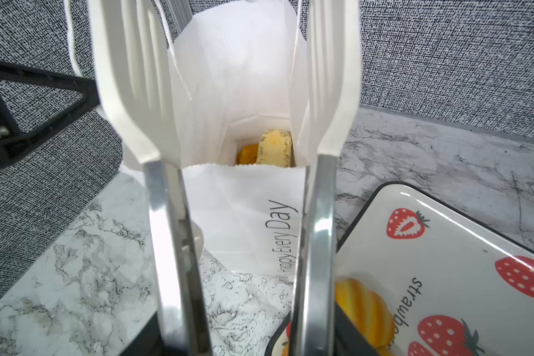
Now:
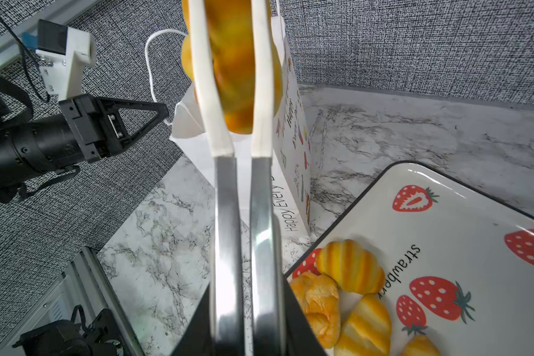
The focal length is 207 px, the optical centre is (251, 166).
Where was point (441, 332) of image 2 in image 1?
out of view
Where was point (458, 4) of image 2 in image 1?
[440, 25]
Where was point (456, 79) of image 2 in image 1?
[426, 99]
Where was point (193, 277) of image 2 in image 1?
hidden
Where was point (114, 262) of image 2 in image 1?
[14, 330]
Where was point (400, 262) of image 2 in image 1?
[404, 299]
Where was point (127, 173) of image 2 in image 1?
[41, 191]
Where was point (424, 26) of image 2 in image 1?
[405, 43]
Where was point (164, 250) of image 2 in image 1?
[101, 304]
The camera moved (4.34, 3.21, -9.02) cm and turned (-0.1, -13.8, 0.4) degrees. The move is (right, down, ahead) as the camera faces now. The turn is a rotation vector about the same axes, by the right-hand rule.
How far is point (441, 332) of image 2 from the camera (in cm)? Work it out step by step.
Same point in image 1: out of view, so can't triangulate
Depth ≈ 25.9 cm
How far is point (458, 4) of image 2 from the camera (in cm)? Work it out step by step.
Same point in image 1: (440, 25)
Lens distortion: small, but non-square pixels can throw off triangulation
Depth ≈ 36.4 cm
